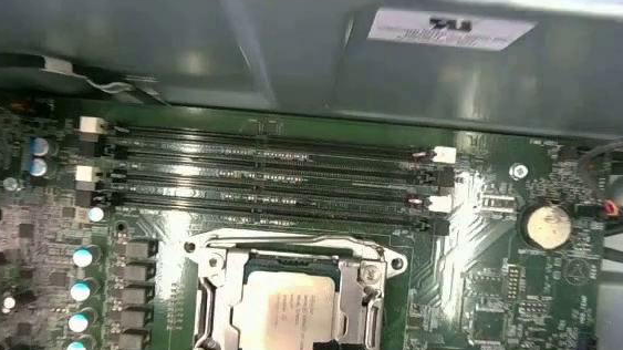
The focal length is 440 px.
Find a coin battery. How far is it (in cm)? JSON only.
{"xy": [546, 223], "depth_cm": 19.8}
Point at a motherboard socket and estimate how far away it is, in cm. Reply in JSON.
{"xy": [205, 305], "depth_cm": 19.7}
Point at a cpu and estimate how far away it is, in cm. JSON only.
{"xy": [282, 312], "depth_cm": 19.5}
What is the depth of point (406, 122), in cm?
19.7
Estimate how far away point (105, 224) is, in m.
0.200
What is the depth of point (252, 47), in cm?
11.4
